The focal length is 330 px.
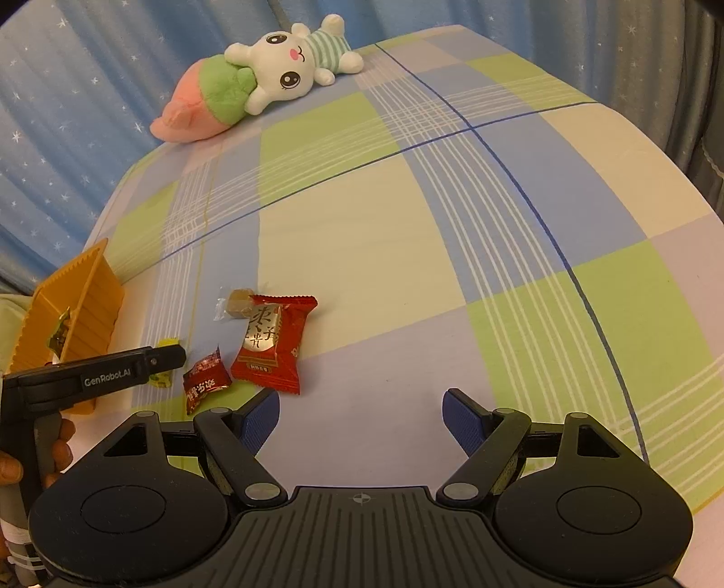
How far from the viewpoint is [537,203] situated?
214 mm

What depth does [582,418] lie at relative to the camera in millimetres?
79

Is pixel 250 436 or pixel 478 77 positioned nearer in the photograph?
pixel 250 436

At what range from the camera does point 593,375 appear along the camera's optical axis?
150mm

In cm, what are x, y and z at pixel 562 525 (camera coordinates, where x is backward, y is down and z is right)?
(-4.2, 3.7, 3.5)

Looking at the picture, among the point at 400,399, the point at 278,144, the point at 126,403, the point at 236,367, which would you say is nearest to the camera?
the point at 400,399

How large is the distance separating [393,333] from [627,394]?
145mm

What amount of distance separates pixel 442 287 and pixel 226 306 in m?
0.173

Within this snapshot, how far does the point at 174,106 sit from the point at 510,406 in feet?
1.772

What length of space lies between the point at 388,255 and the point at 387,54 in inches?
16.92

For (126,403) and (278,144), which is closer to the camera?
(126,403)

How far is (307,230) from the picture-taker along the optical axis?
0.900 feet

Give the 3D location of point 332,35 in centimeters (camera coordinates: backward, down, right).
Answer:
(-38.6, -42.3, -4.4)

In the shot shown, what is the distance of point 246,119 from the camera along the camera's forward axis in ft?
1.494

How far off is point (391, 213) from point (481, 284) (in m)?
0.095

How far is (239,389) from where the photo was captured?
0.726ft

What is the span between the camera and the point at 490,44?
0.366 meters

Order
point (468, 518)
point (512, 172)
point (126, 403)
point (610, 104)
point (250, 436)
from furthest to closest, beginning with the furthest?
1. point (610, 104)
2. point (126, 403)
3. point (512, 172)
4. point (250, 436)
5. point (468, 518)

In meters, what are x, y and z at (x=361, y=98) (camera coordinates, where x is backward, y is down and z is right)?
(-0.367, -0.272, 0.000)

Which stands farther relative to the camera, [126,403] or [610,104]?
[610,104]

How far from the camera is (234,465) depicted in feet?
0.214

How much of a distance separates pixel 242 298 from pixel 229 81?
36.0cm

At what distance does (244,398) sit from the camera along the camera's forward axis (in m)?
0.218
